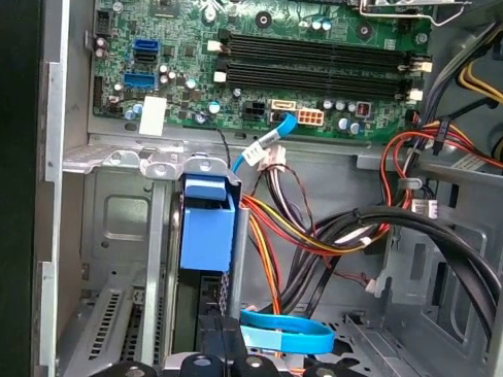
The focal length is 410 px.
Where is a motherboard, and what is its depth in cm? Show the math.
Pixel: (229, 21)
Edge pixels: (96, 12), (428, 34)
Size in the image = sqrt((428 - 96)^2 + (34 - 12)^2) = 333 px
Actual size ≈ 24.1 cm
Depth = focal length * actual size / size in the image = 410 * 24.1 / 333 = 29.7 cm
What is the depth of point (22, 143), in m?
0.147
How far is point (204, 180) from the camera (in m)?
0.166
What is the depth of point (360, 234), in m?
0.280
